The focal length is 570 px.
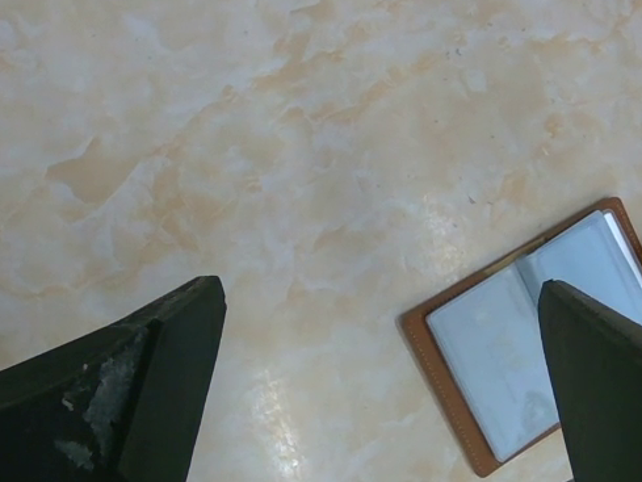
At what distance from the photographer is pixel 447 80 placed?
325mm

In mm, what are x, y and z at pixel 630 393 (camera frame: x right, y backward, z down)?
(51, -90, 25)

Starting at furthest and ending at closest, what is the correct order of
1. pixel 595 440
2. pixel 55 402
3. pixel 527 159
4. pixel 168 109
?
pixel 527 159, pixel 168 109, pixel 595 440, pixel 55 402

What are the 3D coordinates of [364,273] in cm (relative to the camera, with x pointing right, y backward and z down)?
(2.5, -31.4, 1.8)

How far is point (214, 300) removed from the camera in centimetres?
14.7

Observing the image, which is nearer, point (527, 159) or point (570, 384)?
point (570, 384)

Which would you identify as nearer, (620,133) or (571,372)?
(571,372)

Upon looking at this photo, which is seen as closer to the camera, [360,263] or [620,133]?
[360,263]

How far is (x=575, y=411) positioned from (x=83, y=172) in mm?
257

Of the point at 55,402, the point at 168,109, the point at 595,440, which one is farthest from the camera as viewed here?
the point at 168,109

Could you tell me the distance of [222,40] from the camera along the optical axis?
0.306 m

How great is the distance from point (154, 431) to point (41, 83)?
240 millimetres

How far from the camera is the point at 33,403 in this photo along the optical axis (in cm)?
7.5

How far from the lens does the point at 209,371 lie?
0.472 feet

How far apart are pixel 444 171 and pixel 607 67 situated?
132 millimetres

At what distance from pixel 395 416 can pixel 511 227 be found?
12.8 centimetres

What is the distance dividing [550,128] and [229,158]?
7.59 inches

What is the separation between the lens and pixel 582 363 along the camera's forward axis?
0.113m

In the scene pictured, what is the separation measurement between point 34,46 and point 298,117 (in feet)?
0.441

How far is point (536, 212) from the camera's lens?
0.331 meters

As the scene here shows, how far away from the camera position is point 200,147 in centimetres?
30.3

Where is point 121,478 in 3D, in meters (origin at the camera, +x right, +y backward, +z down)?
(-0.032, -0.097, 0.039)

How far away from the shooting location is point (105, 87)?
0.297 m
